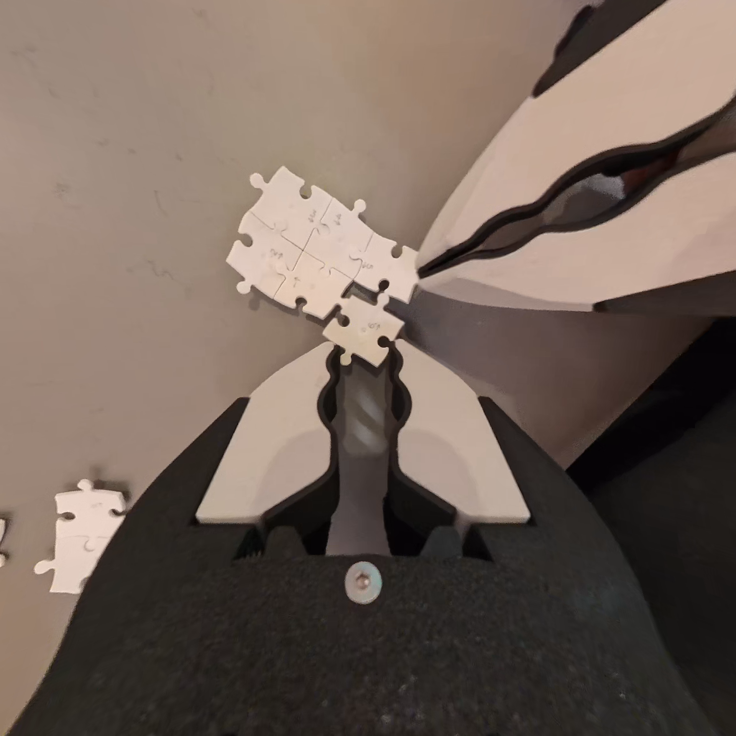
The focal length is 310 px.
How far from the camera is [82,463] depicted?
149 mm

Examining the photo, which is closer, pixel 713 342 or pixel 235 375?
pixel 235 375

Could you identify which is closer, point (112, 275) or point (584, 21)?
point (584, 21)

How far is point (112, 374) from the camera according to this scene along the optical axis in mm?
147

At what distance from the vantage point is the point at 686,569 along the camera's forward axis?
11.9 cm

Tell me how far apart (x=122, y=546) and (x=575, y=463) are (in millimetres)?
209

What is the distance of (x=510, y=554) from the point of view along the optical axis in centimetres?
5.6

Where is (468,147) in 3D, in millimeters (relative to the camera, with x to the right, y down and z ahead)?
(50, -111, 155)

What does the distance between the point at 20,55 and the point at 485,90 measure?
0.21 meters

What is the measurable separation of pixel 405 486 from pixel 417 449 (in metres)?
0.01

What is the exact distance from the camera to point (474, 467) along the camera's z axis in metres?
0.07

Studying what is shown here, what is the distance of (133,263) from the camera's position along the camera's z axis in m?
0.14

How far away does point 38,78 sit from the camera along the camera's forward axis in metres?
0.14

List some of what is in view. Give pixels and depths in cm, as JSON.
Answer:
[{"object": "grey table", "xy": [119, 159], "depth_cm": 14.0}]

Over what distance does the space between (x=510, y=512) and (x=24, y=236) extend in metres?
0.22

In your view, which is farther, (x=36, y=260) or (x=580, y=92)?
(x=36, y=260)

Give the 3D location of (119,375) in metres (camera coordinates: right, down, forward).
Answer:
(-0.119, 0.004, 0.148)

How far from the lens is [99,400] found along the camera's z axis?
14.8cm
